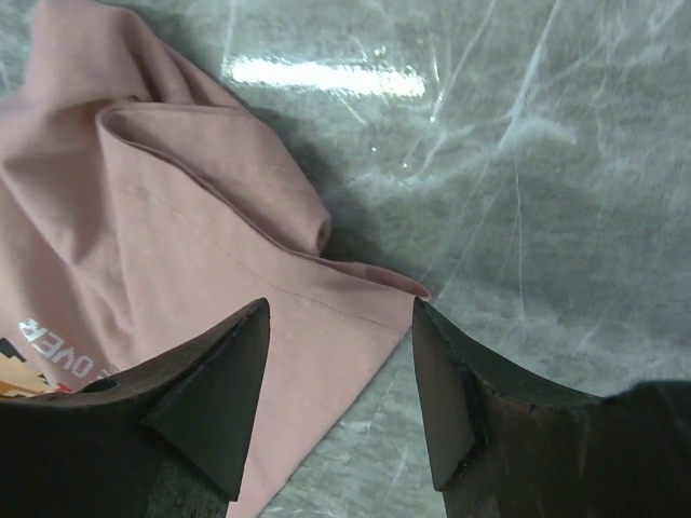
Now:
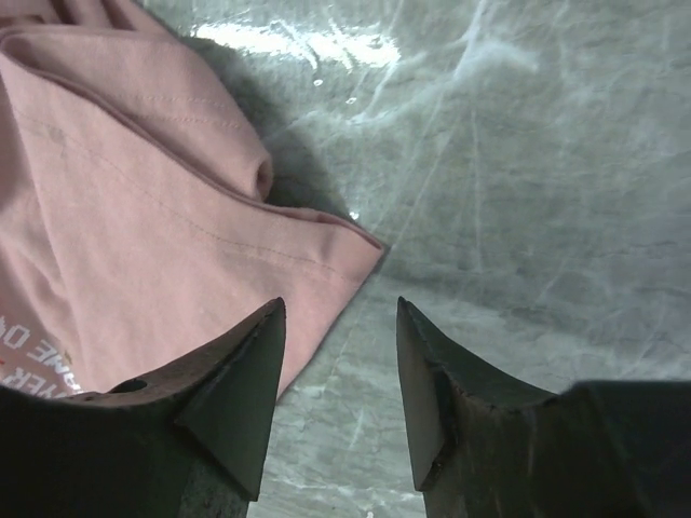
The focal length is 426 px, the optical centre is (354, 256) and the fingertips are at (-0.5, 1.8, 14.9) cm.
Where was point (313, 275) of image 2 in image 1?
[362, 322]
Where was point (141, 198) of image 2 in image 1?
[211, 249]
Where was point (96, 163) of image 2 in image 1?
[174, 218]
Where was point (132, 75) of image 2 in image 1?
[211, 144]
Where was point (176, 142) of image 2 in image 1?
[247, 203]
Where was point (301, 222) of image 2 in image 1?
[350, 275]
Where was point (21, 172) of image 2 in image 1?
[107, 223]
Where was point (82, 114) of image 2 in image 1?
[167, 177]
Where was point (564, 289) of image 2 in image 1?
[604, 339]
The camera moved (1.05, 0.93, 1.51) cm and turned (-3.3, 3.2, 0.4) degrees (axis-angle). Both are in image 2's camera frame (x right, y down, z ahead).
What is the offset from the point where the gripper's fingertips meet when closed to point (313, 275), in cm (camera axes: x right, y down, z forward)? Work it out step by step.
Match in image 1: (362, 322)
Lens distortion: small
Corrected for the turn = (362, 322) rotated by (3.3, -3.2, -0.4) degrees = (339, 297)
Disparity in x = 339 - 313 = 26 px
Pixels from centre = 339 - 354 = -15 px
Depth = (focal length * move right - pixels from centre * move ahead) / disparity = (426 * 1.05 - (-15) * 1.51) / 26 = (447.3 - (-22.65)) / 26 = 469.95 / 26 = 18.1 cm
Right of the camera = (x - centre x) * depth / focal length = (313 - 354) * 18.1 / 426 = -1.7 cm
Down from the camera = (y - centre y) * depth / focal length = (275 - 256) * 18.1 / 426 = 0.8 cm
From the fingertips = (right, down, depth) - fingertips = (-1.7, 0.8, 18.1) - (-0.5, 1.8, 14.9) = (-1.2, -1.0, 3.2) cm
Would closing now pinch that exact spot? no
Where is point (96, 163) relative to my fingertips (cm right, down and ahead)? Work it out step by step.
Match in image 1: (174, 218)
Lens distortion: small
Corrected for the turn = (174, 218) rotated by (3.3, -3.2, -0.4) degrees = (144, 193)
Disparity in x = 144 - 96 = 48 px
Pixels from centre = 144 - 354 = -210 px
Depth = (focal length * move right - pixels from centre * move ahead) / disparity = (426 * 1.05 - (-210) * 1.51) / 48 = (447.3 - (-317.1)) / 48 = 764.4 / 48 = 15.9 cm
Right of the camera = (x - centre x) * depth / focal length = (96 - 354) * 15.9 / 426 = -9.6 cm
Down from the camera = (y - centre y) * depth / focal length = (163 - 256) * 15.9 / 426 = -3.5 cm
From the fingertips = (right, down, depth) - fingertips = (-9.6, -3.5, 15.9) - (-0.5, 1.8, 14.9) = (-9.1, -5.3, 1.0) cm
Would closing now pinch that exact spot? no
